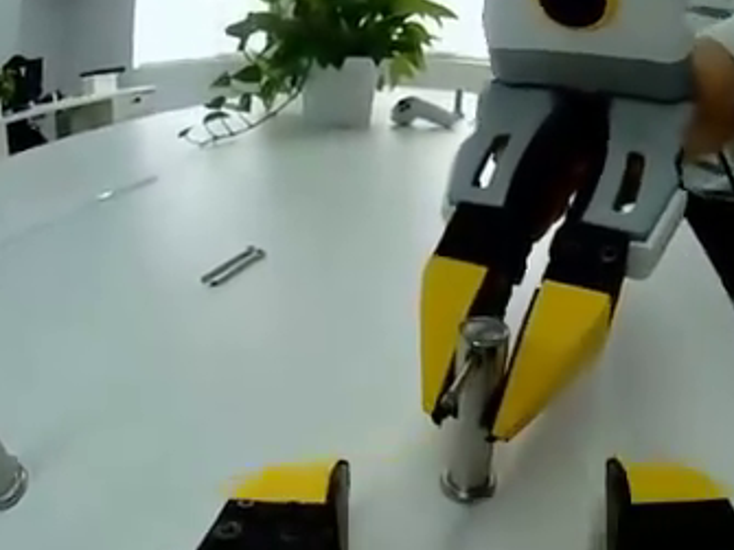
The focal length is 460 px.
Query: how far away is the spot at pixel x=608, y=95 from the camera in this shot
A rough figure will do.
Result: The spot at pixel x=608, y=95 sits about 143 mm away.
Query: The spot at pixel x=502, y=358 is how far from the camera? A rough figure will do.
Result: Maybe 112 mm.
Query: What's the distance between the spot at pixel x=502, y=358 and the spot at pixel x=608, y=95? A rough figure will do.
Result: approx 106 mm
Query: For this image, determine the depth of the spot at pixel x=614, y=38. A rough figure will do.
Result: The camera is 119 mm from the spot at pixel x=614, y=38.
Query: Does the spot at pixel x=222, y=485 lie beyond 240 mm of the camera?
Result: Nope.
